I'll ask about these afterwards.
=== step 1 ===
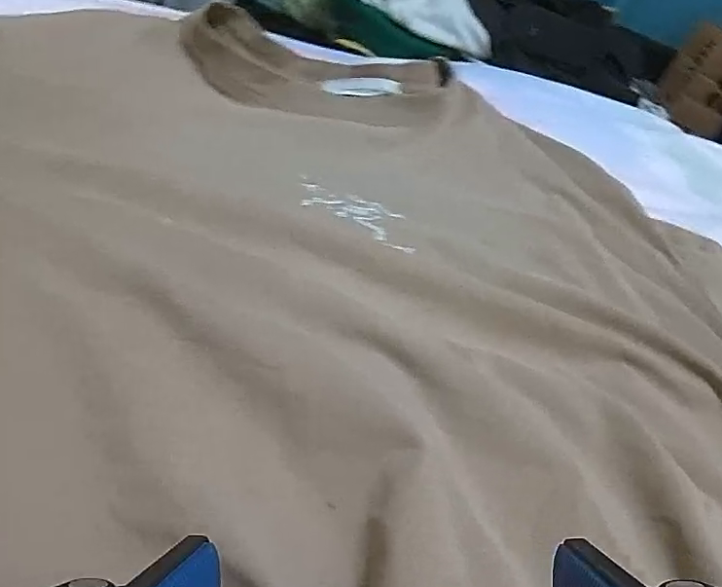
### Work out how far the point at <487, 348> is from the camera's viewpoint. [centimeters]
30.1 centimeters

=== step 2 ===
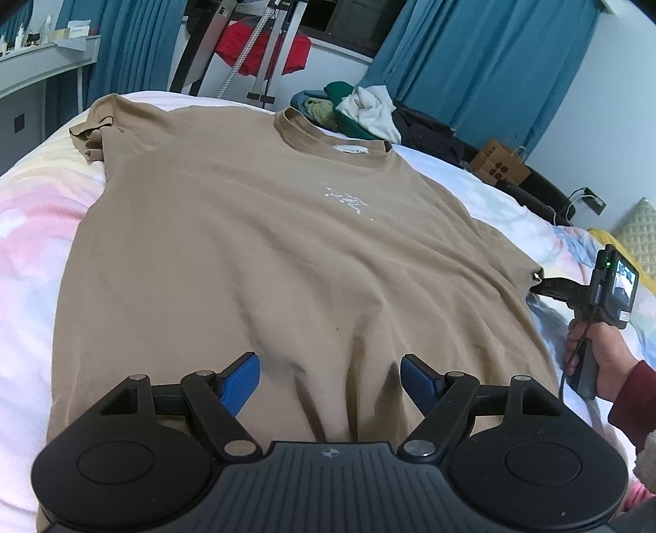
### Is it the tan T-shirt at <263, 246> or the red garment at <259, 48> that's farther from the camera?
the red garment

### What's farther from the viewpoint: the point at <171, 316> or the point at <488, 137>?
the point at <488, 137>

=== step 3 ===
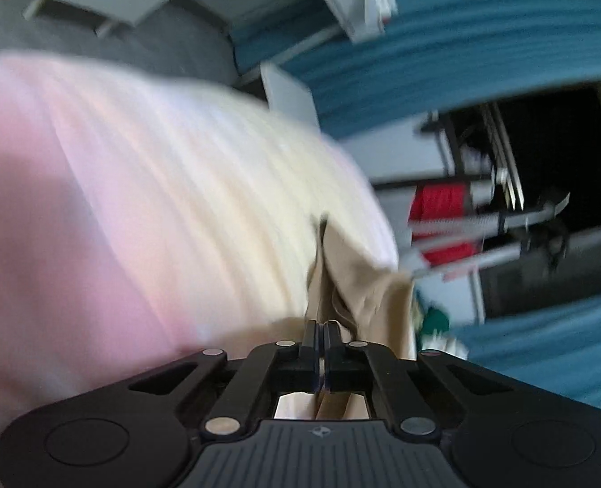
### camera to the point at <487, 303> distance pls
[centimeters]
150.5 centimeters

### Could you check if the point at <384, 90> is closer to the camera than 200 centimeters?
yes

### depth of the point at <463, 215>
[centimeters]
112.5 centimeters

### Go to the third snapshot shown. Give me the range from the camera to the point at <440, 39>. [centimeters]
139.2 centimeters

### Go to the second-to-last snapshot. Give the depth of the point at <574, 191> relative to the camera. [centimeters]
138.0 centimeters

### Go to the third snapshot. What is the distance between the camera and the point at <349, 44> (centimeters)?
154.8 centimeters

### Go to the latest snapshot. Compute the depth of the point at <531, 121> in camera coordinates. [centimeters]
155.8 centimeters

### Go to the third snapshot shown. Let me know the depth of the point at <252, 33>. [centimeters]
164.4 centimeters

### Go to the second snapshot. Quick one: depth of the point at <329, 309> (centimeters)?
20.7 centimeters

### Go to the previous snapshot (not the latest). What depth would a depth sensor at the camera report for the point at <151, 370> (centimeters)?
13.8 centimeters

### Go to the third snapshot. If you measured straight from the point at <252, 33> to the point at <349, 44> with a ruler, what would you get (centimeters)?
57.4 centimeters

